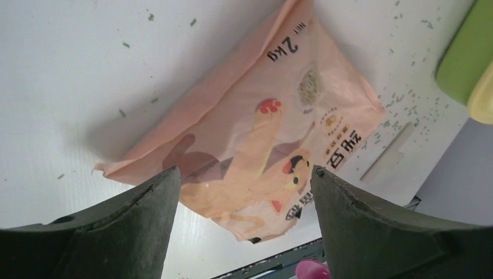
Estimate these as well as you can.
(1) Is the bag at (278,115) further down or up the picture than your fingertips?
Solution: up
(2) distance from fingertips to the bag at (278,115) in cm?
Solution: 9.9 cm
